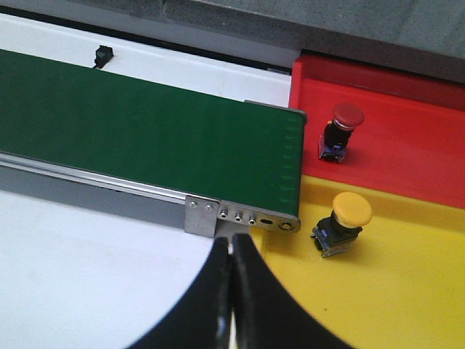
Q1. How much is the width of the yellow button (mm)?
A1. 36

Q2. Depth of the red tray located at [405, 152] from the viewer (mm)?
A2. 505

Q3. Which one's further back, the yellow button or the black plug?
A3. black plug

